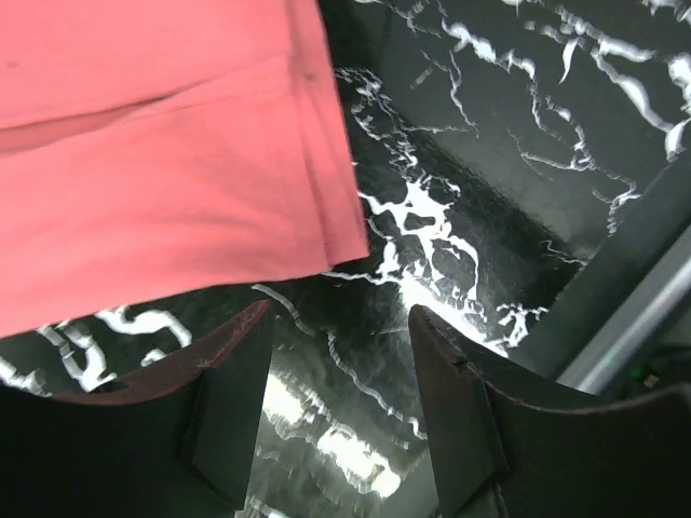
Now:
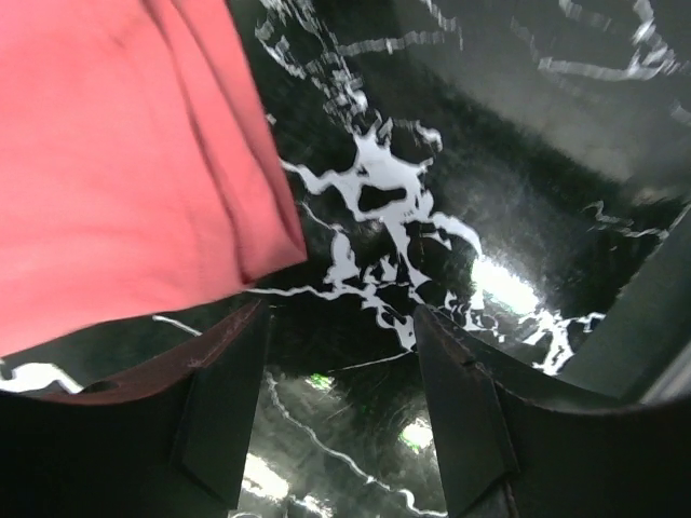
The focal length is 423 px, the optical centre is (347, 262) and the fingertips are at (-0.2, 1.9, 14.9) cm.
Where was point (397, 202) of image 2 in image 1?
[429, 226]
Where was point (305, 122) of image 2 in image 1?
[376, 168]
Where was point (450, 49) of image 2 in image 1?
[471, 137]
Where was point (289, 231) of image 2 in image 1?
[358, 235]
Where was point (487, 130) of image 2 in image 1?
[488, 188]
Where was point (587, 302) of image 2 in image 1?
[538, 300]
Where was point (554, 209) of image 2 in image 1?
[523, 241]
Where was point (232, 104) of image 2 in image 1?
[332, 150]
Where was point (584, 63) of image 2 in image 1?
[546, 157]
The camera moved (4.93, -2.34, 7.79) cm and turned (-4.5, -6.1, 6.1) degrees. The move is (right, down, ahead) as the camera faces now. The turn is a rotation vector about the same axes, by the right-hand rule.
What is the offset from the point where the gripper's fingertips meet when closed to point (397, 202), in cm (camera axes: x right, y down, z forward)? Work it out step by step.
Same point in image 1: (429, 226)
Lens distortion: small
With the camera's turn undone = (429, 226) rotated by (4.5, 6.1, -6.1) degrees = (472, 180)
Disparity in x = 472 - 397 = 75 px
Pixels from centre = 472 - 347 = 125 px
Depth = (focal length × move right - pixels from centre × move ahead) / disparity = (423 × 4.93 - 125 × 7.79) / 75 = (2085.39 - 973.75) / 75 = 1111.64 / 75 = 14.8 cm
Right of the camera = (x - centre x) × depth / focal length = (397 - 347) × 14.8 / 423 = 1.7 cm
Down from the camera = (y - centre y) × depth / focal length = (202 - 262) × 14.8 / 423 = -2.1 cm
Offset = (right, down, depth) - fingertips = (1.7, -2.1, 14.8) - (-0.2, 1.9, 14.9) = (1.9, -4.0, -0.1) cm
Between the fingers? no
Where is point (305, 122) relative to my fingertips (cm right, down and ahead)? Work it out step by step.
Same point in image 1: (376, 168)
Lens distortion: small
With the camera's turn undone = (376, 168) rotated by (4.5, 6.1, -6.1) degrees = (410, 126)
Disparity in x = 410 - 305 = 105 px
Pixels from centre = 410 - 347 = 63 px
Depth = (focal length × move right - pixels from centre × move ahead) / disparity = (423 × 4.93 - 63 × 7.79) / 105 = (2085.39 - 490.77) / 105 = 1594.62 / 105 = 15.2 cm
Right of the camera = (x - centre x) × depth / focal length = (305 - 347) × 15.2 / 423 = -1.5 cm
Down from the camera = (y - centre y) × depth / focal length = (122 - 262) × 15.2 / 423 = -5.0 cm
Offset = (right, down, depth) - fingertips = (-1.5, -5.0, 15.2) - (-0.2, 1.9, 14.9) = (-1.3, -6.9, 0.3) cm
Between the fingers? no
